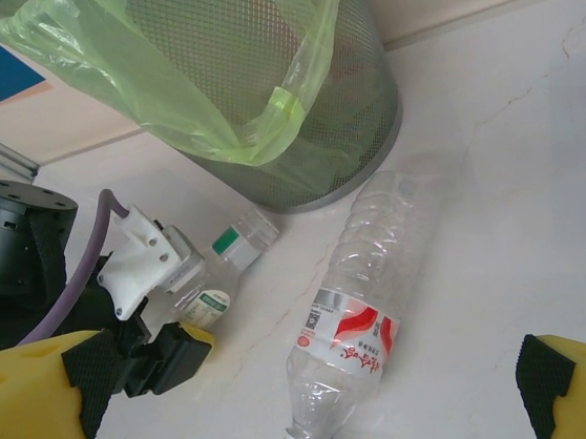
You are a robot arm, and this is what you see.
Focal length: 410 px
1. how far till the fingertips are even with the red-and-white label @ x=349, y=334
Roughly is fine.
Close to 14 cm.
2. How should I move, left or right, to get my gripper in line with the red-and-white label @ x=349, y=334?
It's right for the red-and-white label @ x=349, y=334.
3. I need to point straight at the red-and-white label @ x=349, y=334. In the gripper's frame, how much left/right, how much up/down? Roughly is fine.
It's 2 cm right and 13 cm down in the gripper's frame.
